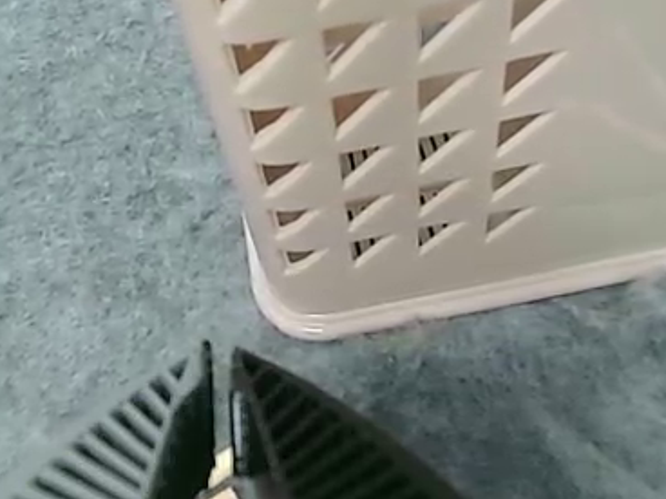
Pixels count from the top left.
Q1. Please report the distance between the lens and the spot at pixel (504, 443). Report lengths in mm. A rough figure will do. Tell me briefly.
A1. I'd estimate 181 mm.

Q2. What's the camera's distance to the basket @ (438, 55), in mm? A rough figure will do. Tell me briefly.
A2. 136 mm.

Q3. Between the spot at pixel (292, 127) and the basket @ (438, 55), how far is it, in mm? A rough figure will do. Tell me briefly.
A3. Estimated: 28 mm.

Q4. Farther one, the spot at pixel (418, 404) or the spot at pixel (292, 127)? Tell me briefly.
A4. The spot at pixel (418, 404) is more distant.

